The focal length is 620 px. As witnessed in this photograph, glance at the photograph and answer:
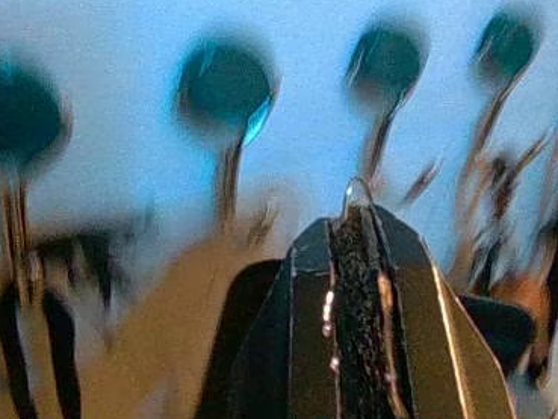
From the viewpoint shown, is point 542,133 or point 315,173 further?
point 542,133

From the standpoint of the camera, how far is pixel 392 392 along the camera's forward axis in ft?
0.234

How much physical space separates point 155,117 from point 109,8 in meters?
0.022

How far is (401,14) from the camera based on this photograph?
134 mm

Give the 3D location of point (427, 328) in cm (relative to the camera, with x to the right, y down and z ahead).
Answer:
(1.8, 1.5, 7.7)

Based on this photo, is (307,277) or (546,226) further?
(546,226)

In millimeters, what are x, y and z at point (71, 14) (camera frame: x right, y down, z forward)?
(-34, -32, 98)

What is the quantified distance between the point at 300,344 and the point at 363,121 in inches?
2.95

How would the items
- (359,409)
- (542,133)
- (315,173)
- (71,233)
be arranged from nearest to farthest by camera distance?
(359,409), (71,233), (315,173), (542,133)

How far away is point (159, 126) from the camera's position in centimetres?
11.5

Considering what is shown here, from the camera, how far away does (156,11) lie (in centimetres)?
10.6

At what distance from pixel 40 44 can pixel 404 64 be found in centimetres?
8.1

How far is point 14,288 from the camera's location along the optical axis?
0.107 meters

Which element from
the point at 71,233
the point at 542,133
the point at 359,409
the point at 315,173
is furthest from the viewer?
the point at 542,133

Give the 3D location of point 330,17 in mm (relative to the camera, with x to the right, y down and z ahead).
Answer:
(11, -40, 124)

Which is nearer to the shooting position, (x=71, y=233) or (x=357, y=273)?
(x=357, y=273)

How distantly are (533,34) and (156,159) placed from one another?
0.356 feet

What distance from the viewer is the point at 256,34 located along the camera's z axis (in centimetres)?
11.7

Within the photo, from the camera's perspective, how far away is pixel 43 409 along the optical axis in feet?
0.388

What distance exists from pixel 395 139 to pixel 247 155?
0.134 feet

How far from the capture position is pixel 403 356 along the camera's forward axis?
75mm

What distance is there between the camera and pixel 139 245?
0.116 m

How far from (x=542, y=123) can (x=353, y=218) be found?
0.310ft
